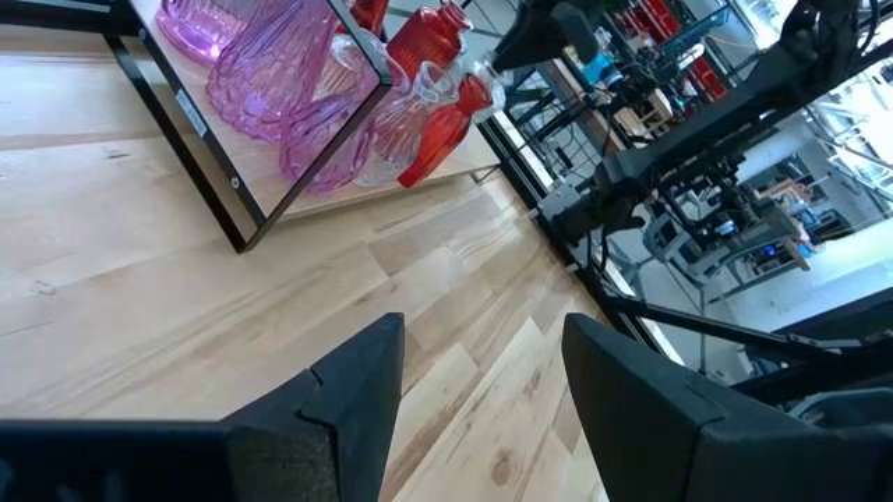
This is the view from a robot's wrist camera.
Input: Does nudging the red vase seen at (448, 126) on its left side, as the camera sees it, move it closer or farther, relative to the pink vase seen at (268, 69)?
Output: Farther
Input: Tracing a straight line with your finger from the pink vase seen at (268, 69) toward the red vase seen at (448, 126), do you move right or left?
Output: Right
